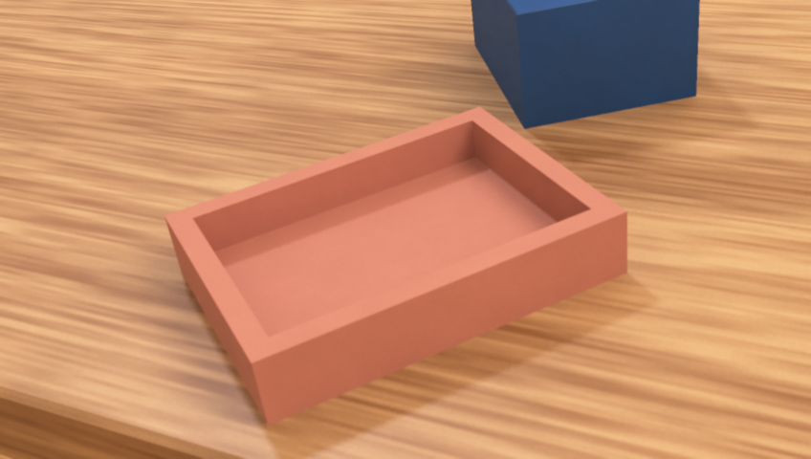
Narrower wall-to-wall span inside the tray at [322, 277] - 66 millimetres
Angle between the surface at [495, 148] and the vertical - 0°
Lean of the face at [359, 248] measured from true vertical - 90°
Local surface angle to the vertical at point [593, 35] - 0°
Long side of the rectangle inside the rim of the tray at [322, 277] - 94 millimetres
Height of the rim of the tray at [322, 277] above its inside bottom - 14 millimetres
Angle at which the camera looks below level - 33°
